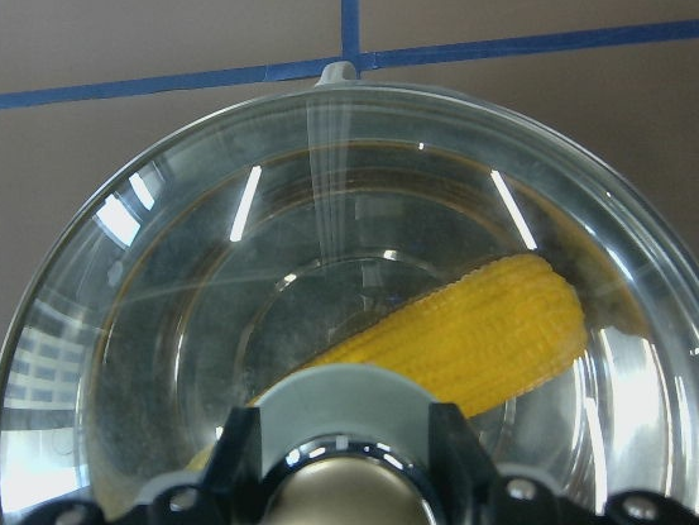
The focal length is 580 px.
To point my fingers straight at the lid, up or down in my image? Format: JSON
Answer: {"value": "up"}
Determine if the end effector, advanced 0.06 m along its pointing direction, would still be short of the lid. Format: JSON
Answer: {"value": true}
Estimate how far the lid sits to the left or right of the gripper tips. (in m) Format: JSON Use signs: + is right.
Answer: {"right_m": -0.024}
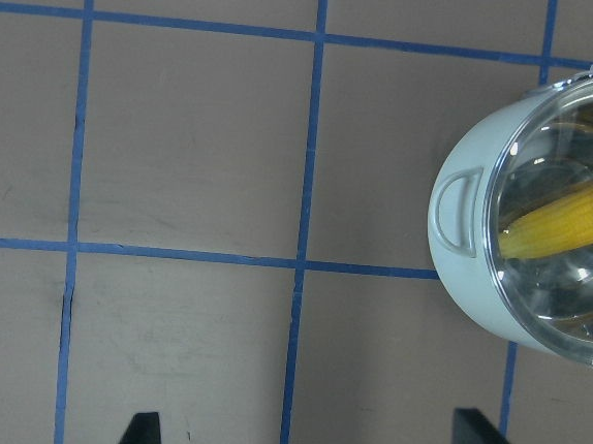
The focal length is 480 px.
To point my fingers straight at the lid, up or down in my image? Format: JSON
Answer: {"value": "up"}
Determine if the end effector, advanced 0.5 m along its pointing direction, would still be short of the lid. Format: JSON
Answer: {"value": false}
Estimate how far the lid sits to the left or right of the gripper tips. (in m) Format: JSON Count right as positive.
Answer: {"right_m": 0.257}
